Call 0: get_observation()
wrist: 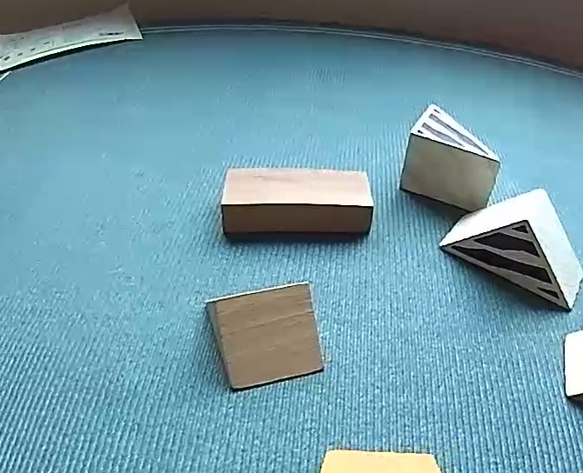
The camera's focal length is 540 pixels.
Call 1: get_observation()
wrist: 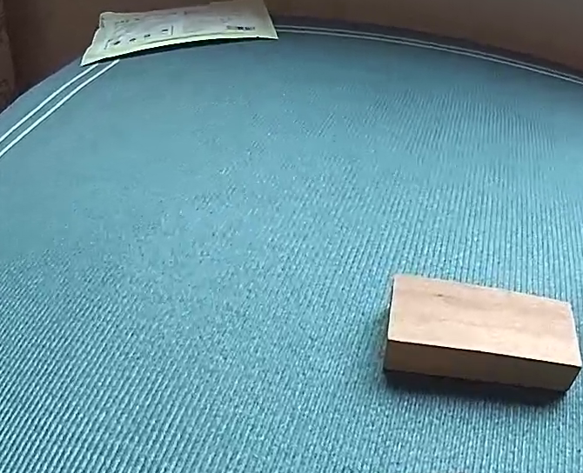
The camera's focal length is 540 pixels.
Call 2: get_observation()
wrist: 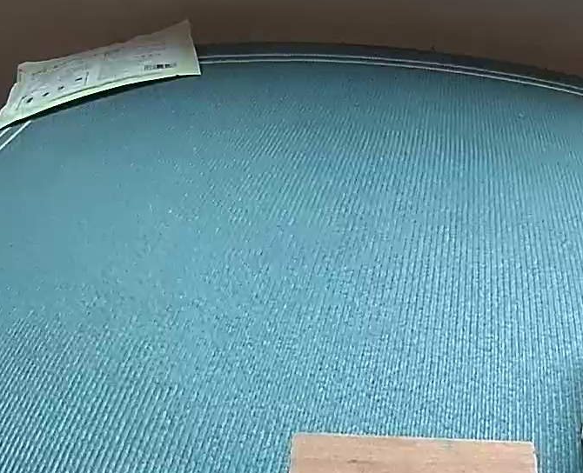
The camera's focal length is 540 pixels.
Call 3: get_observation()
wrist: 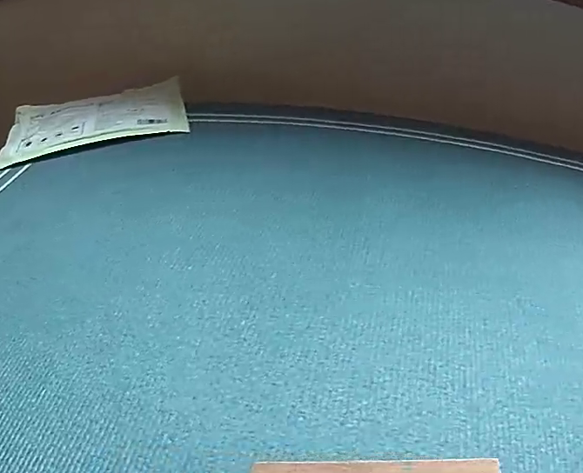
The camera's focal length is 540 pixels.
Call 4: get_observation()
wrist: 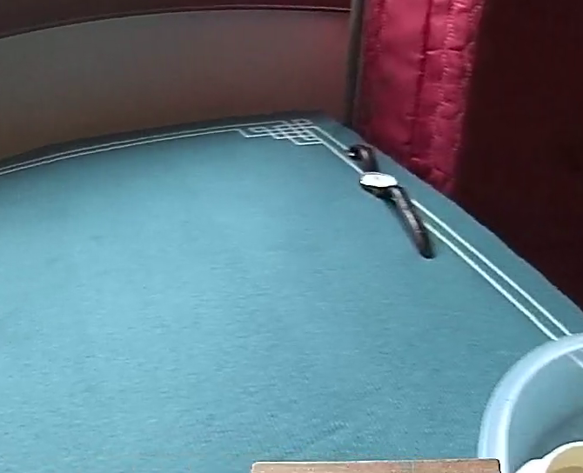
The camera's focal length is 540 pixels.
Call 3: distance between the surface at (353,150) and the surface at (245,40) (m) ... 0.159
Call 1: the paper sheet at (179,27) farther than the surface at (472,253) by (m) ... 0.203
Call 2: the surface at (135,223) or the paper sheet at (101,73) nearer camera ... surface at (135,223)
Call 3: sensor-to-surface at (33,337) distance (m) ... 0.203
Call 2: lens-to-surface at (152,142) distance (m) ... 0.273
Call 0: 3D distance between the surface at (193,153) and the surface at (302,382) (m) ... 0.152
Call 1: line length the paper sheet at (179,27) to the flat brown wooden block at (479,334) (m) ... 0.353
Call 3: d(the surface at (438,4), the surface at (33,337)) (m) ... 0.364
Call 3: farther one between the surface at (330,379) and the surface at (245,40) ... surface at (245,40)
